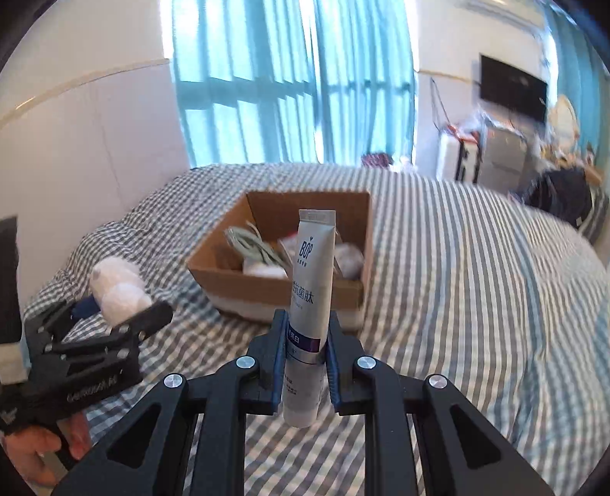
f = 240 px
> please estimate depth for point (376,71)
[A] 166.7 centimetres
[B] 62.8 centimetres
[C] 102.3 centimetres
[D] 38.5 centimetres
A
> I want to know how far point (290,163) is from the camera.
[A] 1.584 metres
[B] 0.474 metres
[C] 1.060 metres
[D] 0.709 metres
D
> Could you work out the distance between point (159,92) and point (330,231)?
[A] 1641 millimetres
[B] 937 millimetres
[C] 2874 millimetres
B
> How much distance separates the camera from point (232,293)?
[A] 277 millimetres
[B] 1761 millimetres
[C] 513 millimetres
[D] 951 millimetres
A
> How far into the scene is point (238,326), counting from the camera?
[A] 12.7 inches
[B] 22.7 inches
A
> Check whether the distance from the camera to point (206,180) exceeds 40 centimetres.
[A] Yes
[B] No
A
